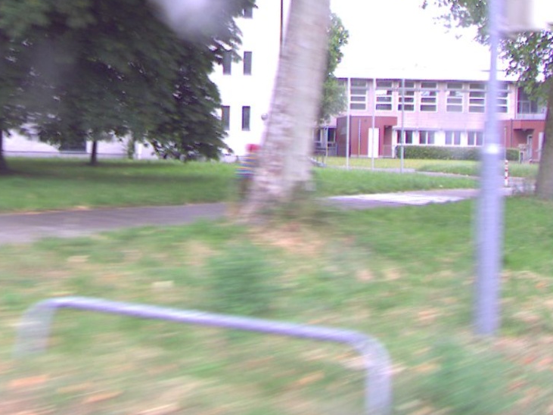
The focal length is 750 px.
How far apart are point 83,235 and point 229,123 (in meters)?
10.5

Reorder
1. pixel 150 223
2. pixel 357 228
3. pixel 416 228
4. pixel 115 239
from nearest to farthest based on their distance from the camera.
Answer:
pixel 115 239 < pixel 150 223 < pixel 357 228 < pixel 416 228

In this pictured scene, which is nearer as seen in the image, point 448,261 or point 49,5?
point 448,261

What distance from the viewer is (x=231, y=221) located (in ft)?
29.6

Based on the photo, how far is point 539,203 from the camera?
52.9ft

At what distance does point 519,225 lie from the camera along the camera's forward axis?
12.2 metres

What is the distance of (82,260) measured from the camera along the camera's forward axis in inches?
272

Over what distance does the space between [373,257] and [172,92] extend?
1249cm

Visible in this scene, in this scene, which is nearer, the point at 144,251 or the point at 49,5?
the point at 144,251

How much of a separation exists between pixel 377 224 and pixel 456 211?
3.19 m

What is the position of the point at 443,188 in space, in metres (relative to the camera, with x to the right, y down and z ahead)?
(4.49, -0.56, 22.47)

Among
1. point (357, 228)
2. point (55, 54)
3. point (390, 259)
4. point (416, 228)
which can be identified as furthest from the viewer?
point (55, 54)

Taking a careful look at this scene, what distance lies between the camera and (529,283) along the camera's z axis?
26.3ft

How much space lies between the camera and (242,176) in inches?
372

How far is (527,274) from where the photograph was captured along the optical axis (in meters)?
8.29

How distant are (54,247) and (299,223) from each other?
2920 millimetres

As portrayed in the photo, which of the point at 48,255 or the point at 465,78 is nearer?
the point at 48,255

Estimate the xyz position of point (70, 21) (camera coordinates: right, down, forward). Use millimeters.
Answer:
(-3515, -3080, 12424)

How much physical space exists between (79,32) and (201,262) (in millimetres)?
8261

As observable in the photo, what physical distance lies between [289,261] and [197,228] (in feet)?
4.43

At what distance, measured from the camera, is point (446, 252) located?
345 inches

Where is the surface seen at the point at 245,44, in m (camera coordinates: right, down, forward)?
(-0.86, -4.25, 20.42)

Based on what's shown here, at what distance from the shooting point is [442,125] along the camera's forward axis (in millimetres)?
82769
